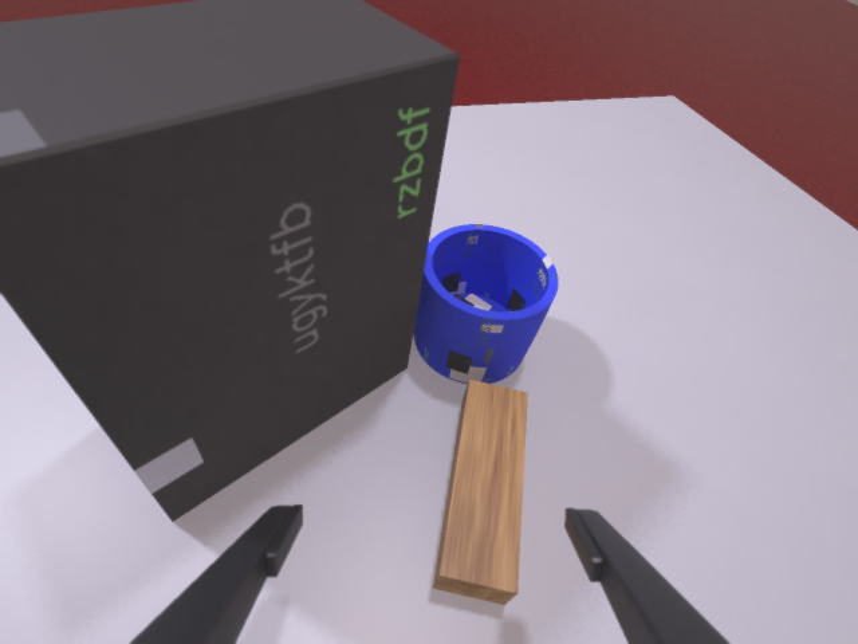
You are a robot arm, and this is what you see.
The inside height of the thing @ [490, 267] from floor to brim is 1.4 inches.
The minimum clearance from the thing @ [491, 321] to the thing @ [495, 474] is 0.3 inches.
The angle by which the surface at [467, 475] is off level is 0°.
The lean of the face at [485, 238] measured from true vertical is 1°.
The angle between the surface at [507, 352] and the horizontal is 88°.
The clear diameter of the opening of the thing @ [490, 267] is 1.8 inches.
